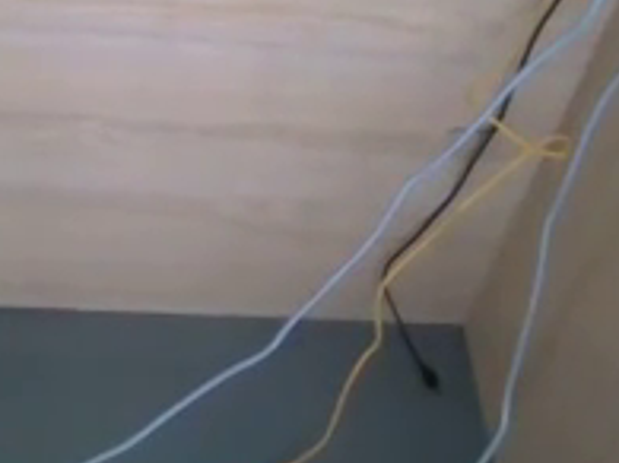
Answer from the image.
(1) Tell me the distance from the camera to the surface at x=150, y=17. Roughly is fine.
Solution: It's 100 cm away.
(2) Tell me the distance from the camera to the surface at x=484, y=52. Roughly is fine.
Solution: It's 108 cm away.
(3) Tell me the distance from the camera to the surface at x=449, y=106. Roughly is fine.
Solution: It's 113 cm away.
